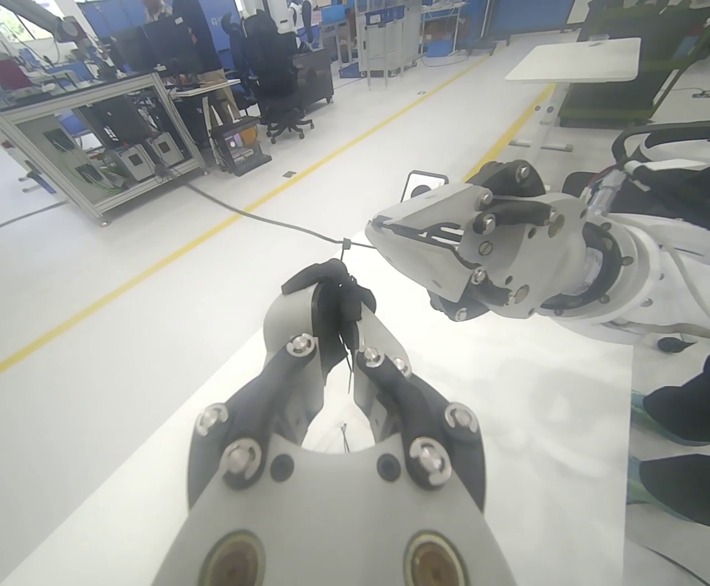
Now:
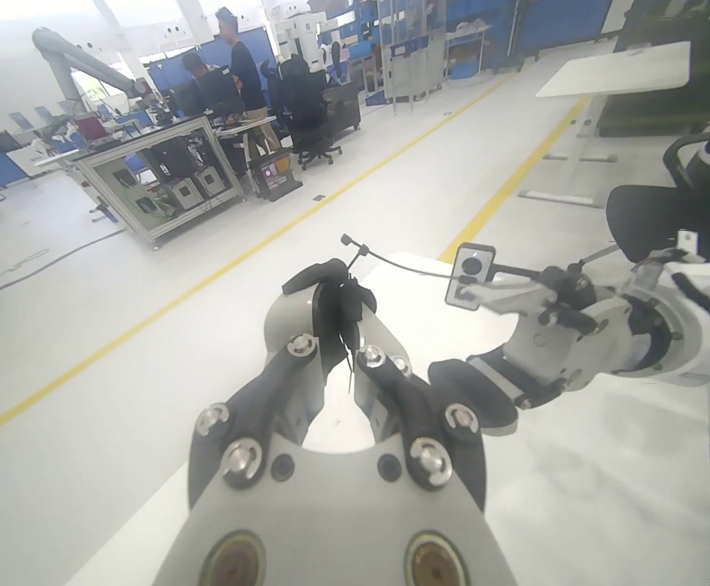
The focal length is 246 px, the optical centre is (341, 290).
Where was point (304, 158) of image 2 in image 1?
[273, 130]
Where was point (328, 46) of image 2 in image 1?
[298, 6]
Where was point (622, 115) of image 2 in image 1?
[580, 106]
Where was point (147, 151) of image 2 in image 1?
[86, 109]
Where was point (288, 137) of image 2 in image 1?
[255, 106]
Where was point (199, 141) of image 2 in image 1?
[151, 102]
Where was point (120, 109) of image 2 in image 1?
[50, 57]
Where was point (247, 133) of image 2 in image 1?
[208, 96]
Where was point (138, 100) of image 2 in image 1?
[73, 48]
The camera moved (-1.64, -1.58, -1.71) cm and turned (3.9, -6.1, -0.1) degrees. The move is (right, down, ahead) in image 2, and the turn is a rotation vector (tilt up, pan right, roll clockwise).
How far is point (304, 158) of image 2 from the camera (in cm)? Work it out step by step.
In image 1: (273, 130)
Lens distortion: small
Without the rotation = (273, 130) rotated by (-3.9, 6.1, 0.1) degrees = (303, 156)
Parallax in y = 156 - 158 = -2 px, too small to triangulate
Estimated depth ≈ 359.0 cm
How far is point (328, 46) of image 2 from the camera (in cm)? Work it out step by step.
In image 1: (298, 6)
Lens distortion: small
Without the rotation = (298, 6) rotated by (-3.9, 6.1, 0.1) degrees = (327, 45)
Parallax in x = 327 - 328 = -1 px, too small to triangulate
Estimated depth ≈ 384.0 cm
